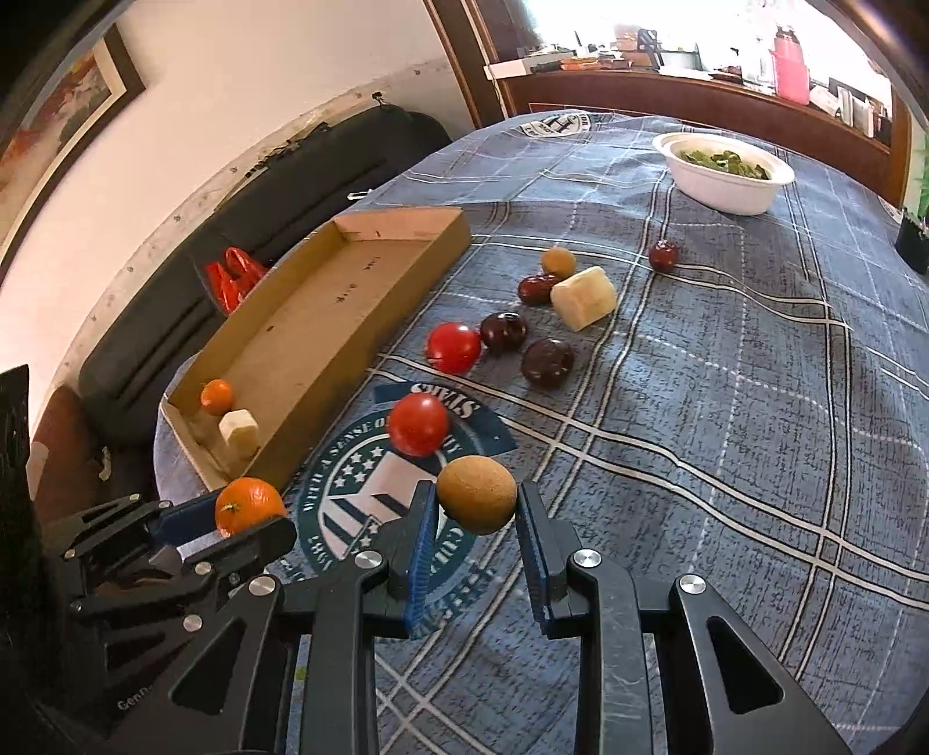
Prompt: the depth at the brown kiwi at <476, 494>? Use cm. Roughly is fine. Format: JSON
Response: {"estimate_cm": 11}

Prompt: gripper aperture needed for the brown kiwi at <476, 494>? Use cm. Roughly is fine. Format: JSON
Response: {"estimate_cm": 3}

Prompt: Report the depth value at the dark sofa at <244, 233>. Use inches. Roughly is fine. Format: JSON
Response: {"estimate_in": 37}

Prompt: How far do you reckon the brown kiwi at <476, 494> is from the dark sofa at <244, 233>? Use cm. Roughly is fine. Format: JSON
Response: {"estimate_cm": 129}

